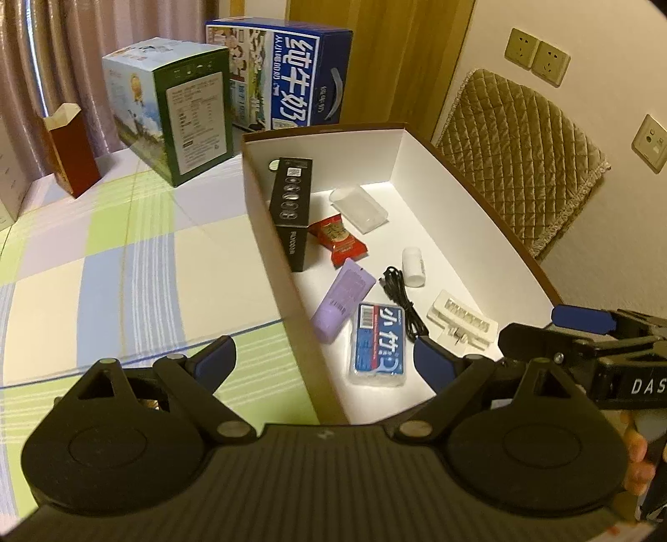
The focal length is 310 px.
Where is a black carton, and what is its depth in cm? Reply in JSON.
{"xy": [289, 208], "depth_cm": 32.4}
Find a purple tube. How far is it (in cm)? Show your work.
Location: (342, 298)
Opposite edges: (326, 293), (353, 313)
Span in the image = sqrt((353 - 326)^2 + (313 - 293)^2) = 34 px
Real span: about 3.6 cm
Depth = focal length * real span / span in the image = 310 * 3.6 / 34 = 32.8 cm
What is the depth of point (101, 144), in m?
1.072
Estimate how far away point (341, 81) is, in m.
0.440
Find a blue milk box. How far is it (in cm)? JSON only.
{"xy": [287, 71], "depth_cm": 42.0}
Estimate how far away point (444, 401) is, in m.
0.070
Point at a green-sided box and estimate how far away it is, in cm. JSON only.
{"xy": [174, 108], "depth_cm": 35.3}
